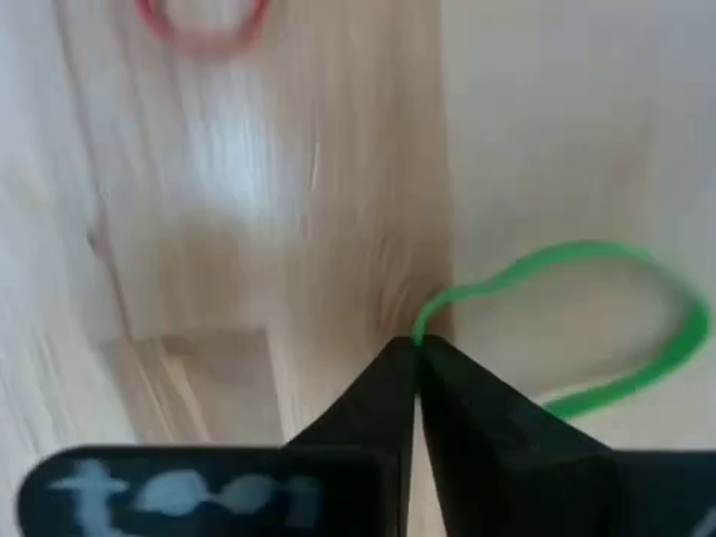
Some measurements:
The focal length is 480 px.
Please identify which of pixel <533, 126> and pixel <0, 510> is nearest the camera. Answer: Pixel <533, 126>
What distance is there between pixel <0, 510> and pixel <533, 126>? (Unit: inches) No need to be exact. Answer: 6 inches
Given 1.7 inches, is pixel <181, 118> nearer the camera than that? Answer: No
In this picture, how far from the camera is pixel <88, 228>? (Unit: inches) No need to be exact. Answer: 4 inches
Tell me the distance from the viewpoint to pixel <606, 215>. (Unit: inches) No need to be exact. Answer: 4 inches
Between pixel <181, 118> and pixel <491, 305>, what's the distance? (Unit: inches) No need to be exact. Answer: 3 inches
